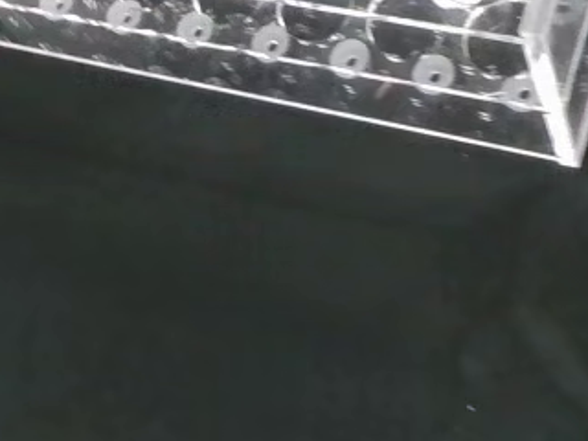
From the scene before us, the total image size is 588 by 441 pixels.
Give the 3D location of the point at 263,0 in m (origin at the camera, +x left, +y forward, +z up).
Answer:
(0.008, 0.304, 0.060)

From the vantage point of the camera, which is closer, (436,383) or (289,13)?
(436,383)

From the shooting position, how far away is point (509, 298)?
0.27 metres

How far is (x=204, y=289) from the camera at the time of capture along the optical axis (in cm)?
29.6

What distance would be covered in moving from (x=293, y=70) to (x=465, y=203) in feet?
0.20

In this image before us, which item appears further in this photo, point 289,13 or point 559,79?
point 289,13

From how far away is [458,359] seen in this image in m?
0.27

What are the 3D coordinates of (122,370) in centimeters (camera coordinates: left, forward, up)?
(4.5, 29.6, -3.9)

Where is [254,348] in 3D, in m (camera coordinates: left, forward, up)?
(0.010, 0.287, -0.033)

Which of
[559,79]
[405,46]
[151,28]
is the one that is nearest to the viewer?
[559,79]

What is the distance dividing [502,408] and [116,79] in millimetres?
144

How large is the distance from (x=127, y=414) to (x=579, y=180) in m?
0.13

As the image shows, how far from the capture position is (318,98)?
30.0cm

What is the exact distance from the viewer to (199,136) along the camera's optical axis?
0.31 m

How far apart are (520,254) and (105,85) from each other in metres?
0.13

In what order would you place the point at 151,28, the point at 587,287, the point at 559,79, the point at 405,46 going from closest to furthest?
1. the point at 559,79
2. the point at 587,287
3. the point at 405,46
4. the point at 151,28

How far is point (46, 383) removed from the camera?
0.992 feet

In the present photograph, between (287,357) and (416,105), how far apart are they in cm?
7.3

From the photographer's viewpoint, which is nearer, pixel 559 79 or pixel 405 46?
pixel 559 79

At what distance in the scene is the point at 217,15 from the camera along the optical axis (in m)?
0.31

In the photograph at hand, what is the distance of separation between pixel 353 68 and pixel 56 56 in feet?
0.30

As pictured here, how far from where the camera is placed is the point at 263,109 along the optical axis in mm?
306

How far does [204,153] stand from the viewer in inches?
12.11
